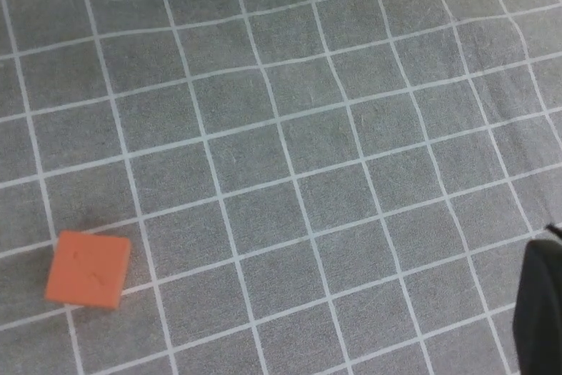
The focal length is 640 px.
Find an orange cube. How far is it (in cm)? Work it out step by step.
Position in the image: (87, 273)
Edge pixels: (51, 264), (125, 274)
Size in pixels = sqrt((125 - 51)^2 + (274 - 264)^2) = 75 px
Actual size: about 3.7 cm
Depth = focal length * actual size / size in pixels = 640 * 3.7 / 75 = 31.6 cm
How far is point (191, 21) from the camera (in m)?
0.432
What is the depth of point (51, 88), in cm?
39.4
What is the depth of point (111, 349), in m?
0.354
